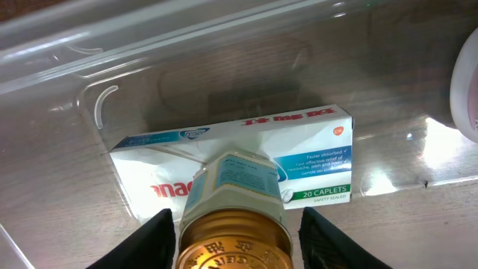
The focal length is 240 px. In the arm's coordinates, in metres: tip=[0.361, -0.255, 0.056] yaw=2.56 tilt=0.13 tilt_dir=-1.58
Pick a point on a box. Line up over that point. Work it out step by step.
Box: at (301, 137)
Spot straight below the gripper: (244, 155)
Offset right in the image ≈ 0.028 m
Offset up in the image ≈ 0.025 m
Image right, in the arm's axes = (cos(yaw), sin(yaw)) = (cos(2.56), sin(2.56)) = (-0.836, 0.549)
Image up, in the arm's axes = (-sin(yaw), cos(yaw)) = (-0.549, -0.836)
Move = offset right × image right + offset up × image up = 0.028 × (-0.836, 0.549) + 0.025 × (-0.549, -0.836) = (-0.037, -0.006) m
Target = tip + move = (0.361, -0.255) + (-0.037, -0.006) = (0.324, -0.261) m
Length of the move = √((-0.037)² + (-0.006)²) = 0.037 m
Lined up already (within 0.02 m)? 0.037 ≥ 0.02, so no
